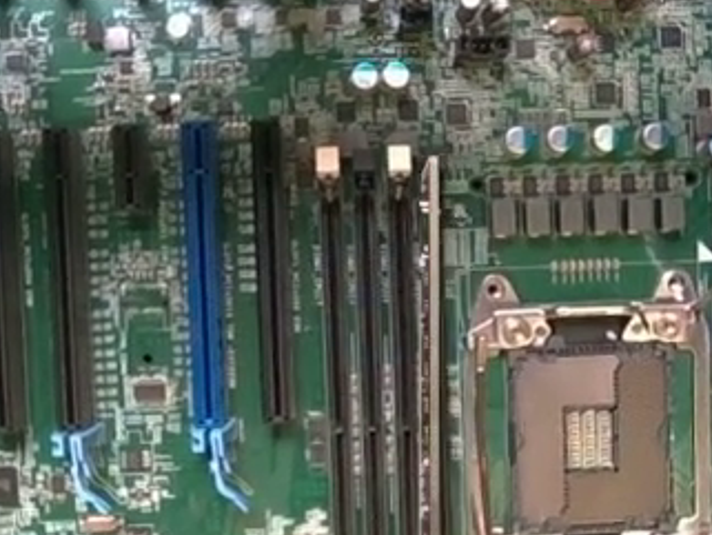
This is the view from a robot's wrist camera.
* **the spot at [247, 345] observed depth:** 26.8 centimetres
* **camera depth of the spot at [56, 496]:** 26.7 centimetres
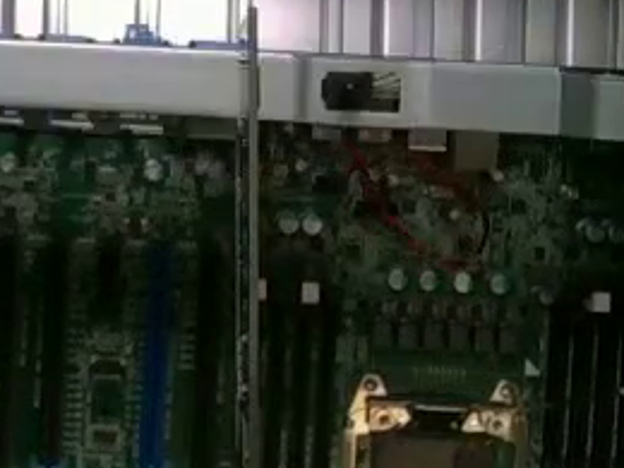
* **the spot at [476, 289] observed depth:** 40.4 centimetres
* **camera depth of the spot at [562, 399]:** 41.3 centimetres
